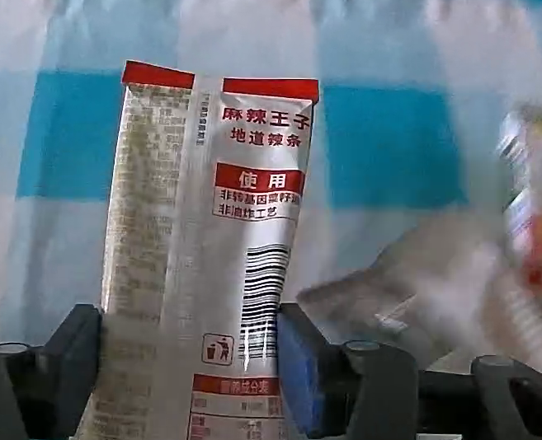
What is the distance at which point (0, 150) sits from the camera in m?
0.210

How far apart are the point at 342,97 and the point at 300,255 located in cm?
6.9

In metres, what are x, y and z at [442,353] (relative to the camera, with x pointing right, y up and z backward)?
(0.047, -0.036, -0.161)

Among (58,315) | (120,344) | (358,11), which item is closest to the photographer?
(120,344)

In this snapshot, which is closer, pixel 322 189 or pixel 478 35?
pixel 322 189

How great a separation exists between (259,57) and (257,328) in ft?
0.444

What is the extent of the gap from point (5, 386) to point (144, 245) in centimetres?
6.3

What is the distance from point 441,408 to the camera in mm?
97

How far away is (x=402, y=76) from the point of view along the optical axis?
0.245 meters

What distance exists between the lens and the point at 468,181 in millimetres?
228

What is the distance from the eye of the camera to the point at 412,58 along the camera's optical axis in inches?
9.84

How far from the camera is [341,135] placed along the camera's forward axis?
0.753 feet

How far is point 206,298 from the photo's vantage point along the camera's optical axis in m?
0.144

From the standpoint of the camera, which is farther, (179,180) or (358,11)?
(358,11)

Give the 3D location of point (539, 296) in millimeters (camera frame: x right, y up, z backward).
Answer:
(93, -27, -200)

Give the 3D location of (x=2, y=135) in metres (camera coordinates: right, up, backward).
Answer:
(-0.099, 0.031, -0.213)

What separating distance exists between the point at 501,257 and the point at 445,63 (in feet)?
0.323

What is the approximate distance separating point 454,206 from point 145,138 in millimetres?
128

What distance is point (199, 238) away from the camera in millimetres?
145

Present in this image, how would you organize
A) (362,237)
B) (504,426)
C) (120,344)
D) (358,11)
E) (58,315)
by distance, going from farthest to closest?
(358,11) > (362,237) > (58,315) > (120,344) > (504,426)

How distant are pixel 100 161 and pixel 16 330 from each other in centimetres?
6.7

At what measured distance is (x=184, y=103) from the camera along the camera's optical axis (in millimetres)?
142
